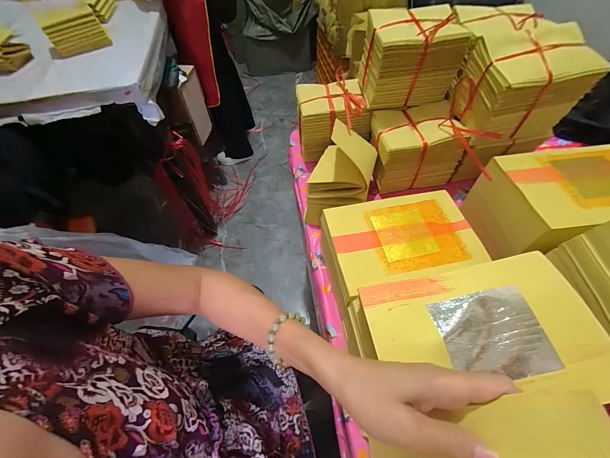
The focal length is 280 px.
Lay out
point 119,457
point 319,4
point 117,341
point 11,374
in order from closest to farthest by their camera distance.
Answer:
1. point 11,374
2. point 119,457
3. point 117,341
4. point 319,4

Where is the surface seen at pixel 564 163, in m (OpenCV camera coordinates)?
(0.436, -0.110, 0.463)

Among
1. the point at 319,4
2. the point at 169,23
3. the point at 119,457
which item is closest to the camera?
the point at 119,457

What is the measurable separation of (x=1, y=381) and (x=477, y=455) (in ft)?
0.969

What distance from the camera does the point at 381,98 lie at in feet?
1.859

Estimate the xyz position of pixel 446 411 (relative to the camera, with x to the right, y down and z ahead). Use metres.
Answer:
(0.104, 0.134, 0.202)

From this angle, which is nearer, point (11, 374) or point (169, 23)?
point (11, 374)

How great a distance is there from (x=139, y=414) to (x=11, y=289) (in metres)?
0.134

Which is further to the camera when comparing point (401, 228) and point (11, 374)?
point (401, 228)

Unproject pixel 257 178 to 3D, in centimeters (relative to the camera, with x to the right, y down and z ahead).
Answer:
(-29.1, -31.0, 169.9)

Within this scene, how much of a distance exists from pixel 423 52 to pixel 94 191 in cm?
150.4

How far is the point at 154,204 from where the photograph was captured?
144.1 centimetres

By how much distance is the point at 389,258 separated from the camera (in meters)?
0.435

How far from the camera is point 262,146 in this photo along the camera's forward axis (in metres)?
1.824

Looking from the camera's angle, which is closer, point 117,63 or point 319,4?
point 117,63

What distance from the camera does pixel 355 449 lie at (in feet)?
1.273

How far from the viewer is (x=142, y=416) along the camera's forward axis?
0.228 meters

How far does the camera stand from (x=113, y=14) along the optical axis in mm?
1208

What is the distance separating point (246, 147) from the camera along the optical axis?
173.7 centimetres

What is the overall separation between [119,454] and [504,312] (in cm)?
37.5

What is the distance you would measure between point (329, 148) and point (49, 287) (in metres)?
0.549

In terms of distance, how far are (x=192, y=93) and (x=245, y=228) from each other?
69.8 centimetres

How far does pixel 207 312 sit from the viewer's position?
1.131 feet
